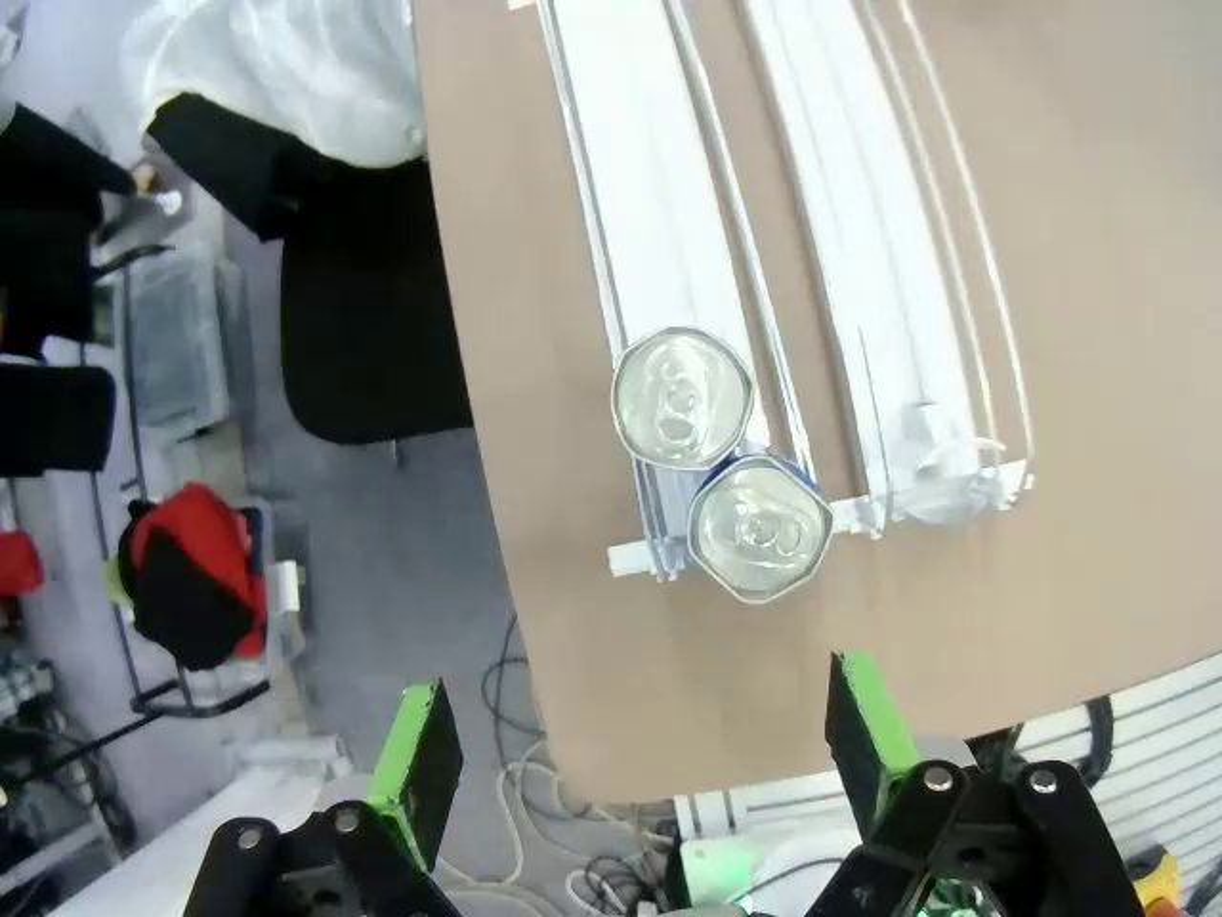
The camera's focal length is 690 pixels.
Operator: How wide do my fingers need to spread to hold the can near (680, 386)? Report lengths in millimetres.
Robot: approx. 50 mm
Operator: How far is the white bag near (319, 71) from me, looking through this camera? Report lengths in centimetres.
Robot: approx. 64.8 cm
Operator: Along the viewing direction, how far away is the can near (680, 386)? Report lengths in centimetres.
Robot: approx. 24.4 cm
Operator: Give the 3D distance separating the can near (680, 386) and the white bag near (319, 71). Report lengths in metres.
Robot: approx. 0.686 m
